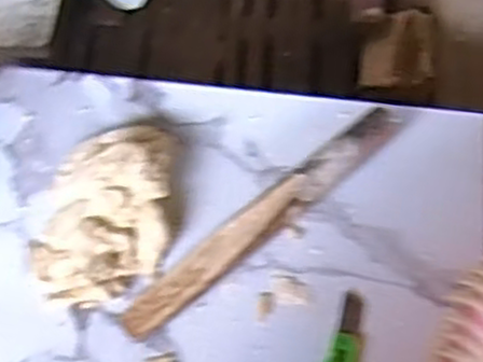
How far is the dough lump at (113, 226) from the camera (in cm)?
70.6
